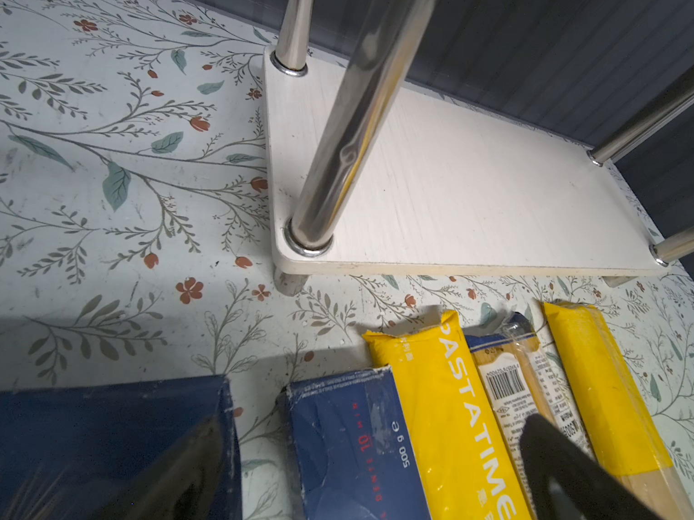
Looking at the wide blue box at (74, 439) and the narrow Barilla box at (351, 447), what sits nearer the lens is the wide blue box.
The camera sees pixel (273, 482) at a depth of 183 mm.
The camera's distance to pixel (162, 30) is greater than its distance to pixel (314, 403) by 144 mm.
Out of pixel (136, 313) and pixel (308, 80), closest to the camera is pixel (136, 313).
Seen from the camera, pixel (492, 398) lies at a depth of 239 mm.
